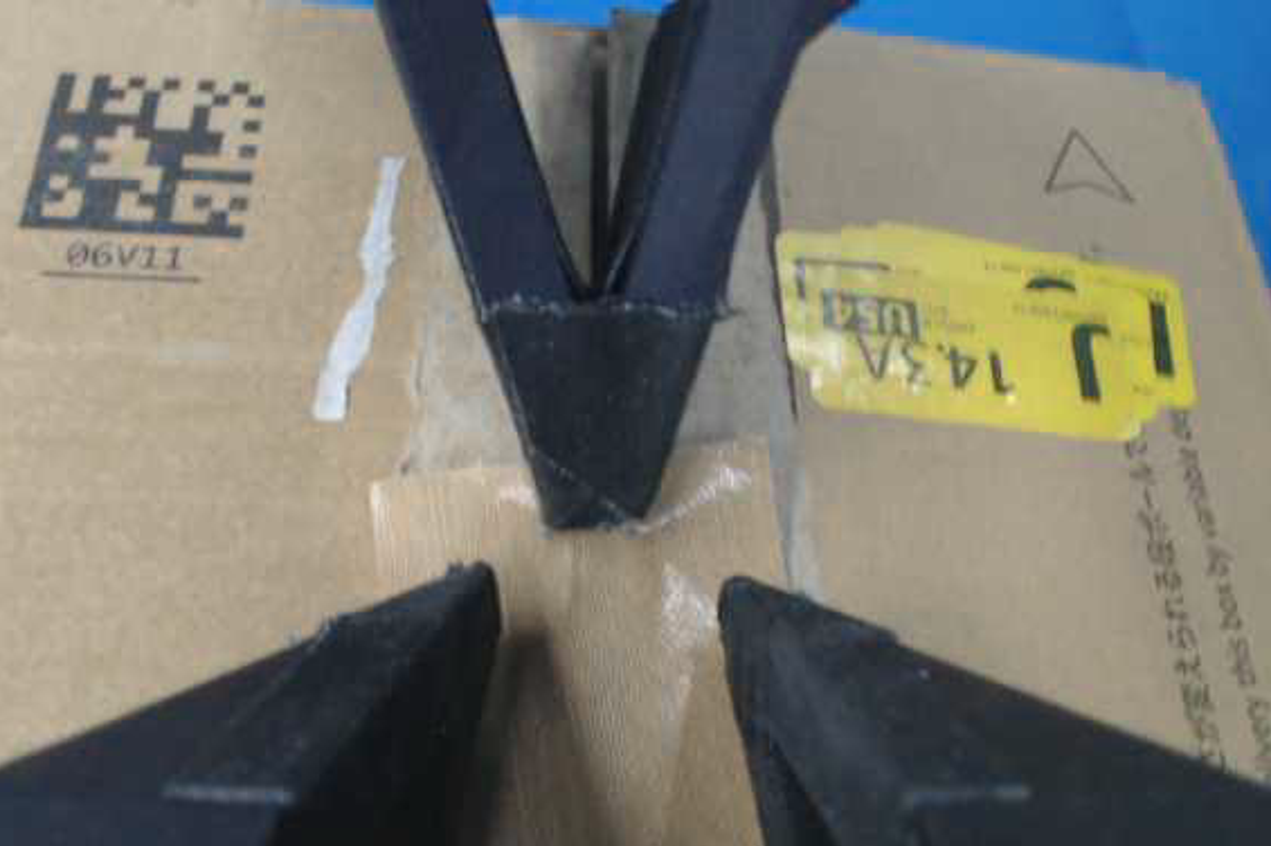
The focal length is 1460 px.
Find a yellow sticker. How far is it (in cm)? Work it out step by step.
Position in the image: (984, 338)
Opposite edges: (783, 308), (1190, 354)
Apparent span = √((1190 - 783)² + (354 - 308)²) = 410 px
Physical span ≈ 6.0 cm
Distance from the camera = focal length · physical span / apparent span = 1460 · 6.0 / 410 = 21.4 cm
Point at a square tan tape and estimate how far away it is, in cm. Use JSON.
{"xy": [583, 766], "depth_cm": 16.0}
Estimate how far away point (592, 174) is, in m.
0.210
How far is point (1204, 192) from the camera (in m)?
0.228
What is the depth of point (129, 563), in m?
0.173
